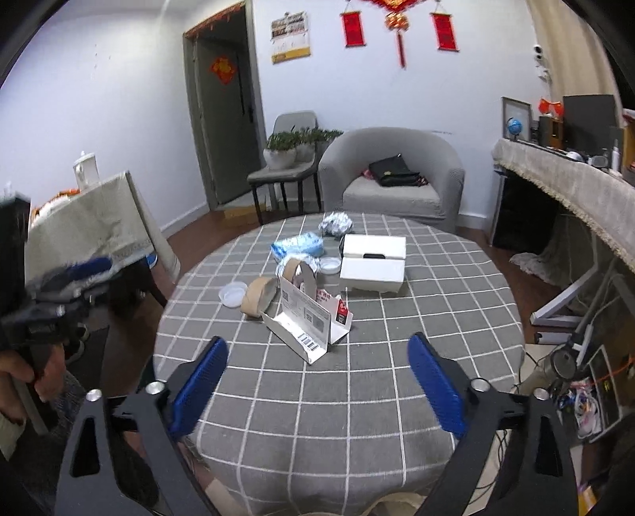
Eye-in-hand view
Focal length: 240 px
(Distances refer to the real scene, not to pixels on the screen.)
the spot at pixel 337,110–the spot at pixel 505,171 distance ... 120 centimeters.
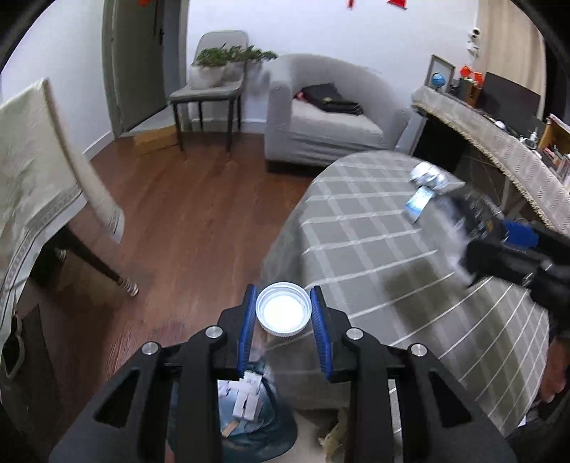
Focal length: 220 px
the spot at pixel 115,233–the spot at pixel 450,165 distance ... 202 centimeters.
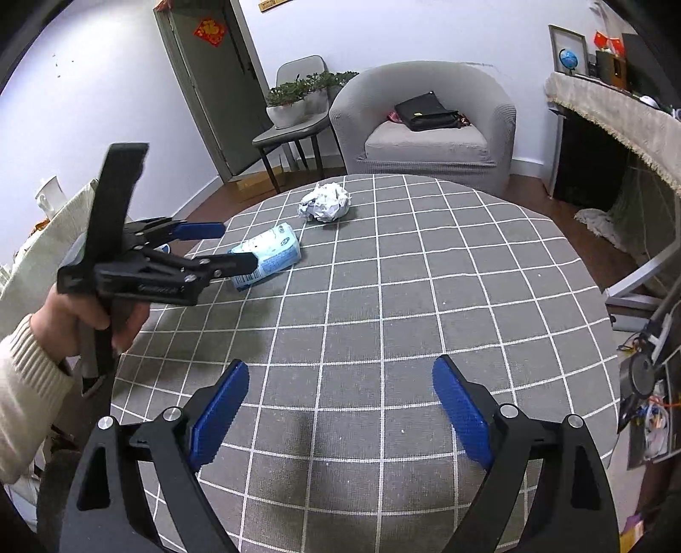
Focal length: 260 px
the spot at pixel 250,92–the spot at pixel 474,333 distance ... 297 centimeters.
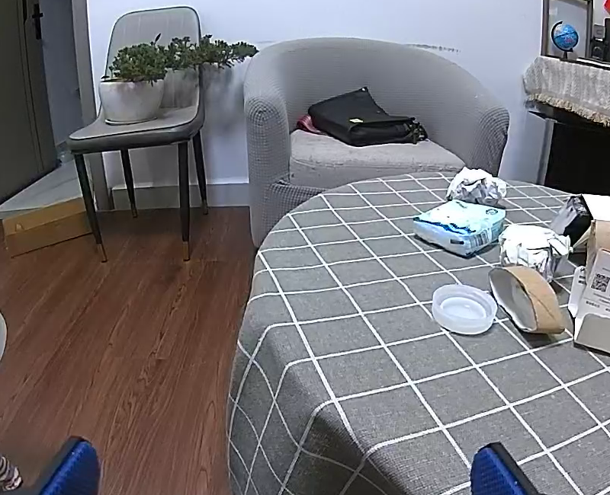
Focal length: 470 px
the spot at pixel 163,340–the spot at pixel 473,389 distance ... 99 centimeters.
